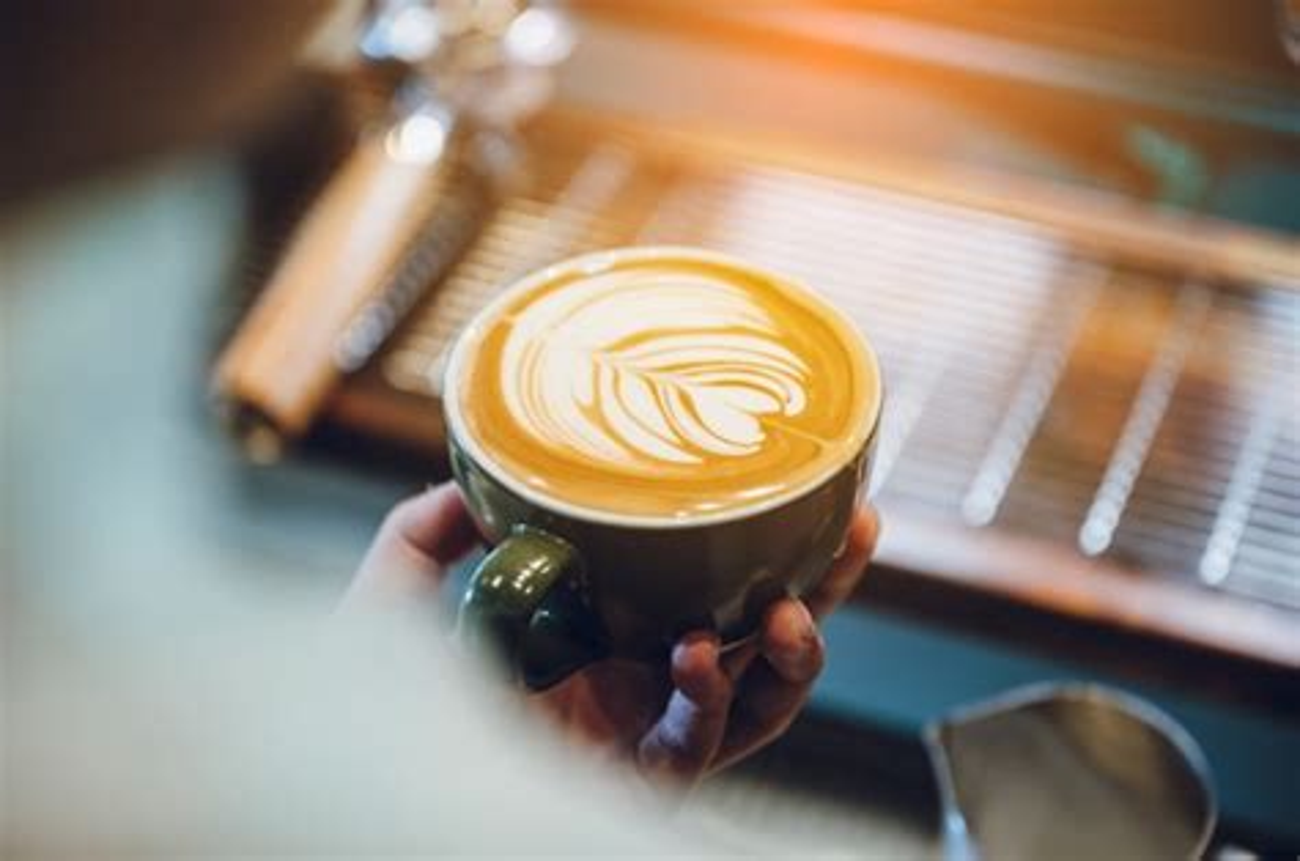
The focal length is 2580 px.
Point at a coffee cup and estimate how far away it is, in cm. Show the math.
Pixel: (651, 451)
Edge pixels: (464, 615), (826, 302)
Apparent span = sqrt((826 - 464)**2 + (615 - 302)**2) = 479 px
Actual span ~ 10.9 cm
Depth = focal length * actual span / apparent span = 2580 * 10.9 / 479 = 58.7 cm
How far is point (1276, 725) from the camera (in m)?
0.72
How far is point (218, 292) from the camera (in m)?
0.85
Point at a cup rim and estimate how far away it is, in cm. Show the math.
Pixel: (599, 267)
Edge pixels: (440, 387), (879, 393)
Apparent span = sqrt((879 - 440)**2 + (393 - 387)**2) = 439 px
Actual span ~ 10.3 cm
Depth = focal length * actual span / apparent span = 2580 * 10.3 / 439 = 60.5 cm
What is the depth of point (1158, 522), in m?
0.74
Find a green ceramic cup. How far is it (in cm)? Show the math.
Pixel: (632, 558)
Edge pixels: (473, 574), (846, 536)
Apparent span = sqrt((846 - 473)**2 + (574 - 536)**2) = 375 px
Actual span ~ 8.4 cm
Depth = focal length * actual span / apparent span = 2580 * 8.4 / 375 = 57.8 cm
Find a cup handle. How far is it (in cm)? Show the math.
Pixel: (533, 610)
Edge pixels: (500, 544), (563, 678)
Apparent span = sqrt((563 - 500)**2 + (678 - 544)**2) = 148 px
Actual span ~ 3.3 cm
Depth = focal length * actual span / apparent span = 2580 * 3.3 / 148 = 57.5 cm
